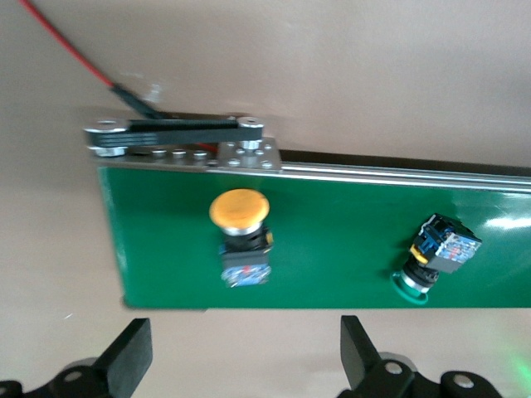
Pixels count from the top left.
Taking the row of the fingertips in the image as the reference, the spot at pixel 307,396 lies below it.
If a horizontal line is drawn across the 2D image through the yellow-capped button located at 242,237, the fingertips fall below it.
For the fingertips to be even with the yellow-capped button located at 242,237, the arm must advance 0.085m.
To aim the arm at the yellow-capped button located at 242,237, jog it 0.009m left and 0.028m up.
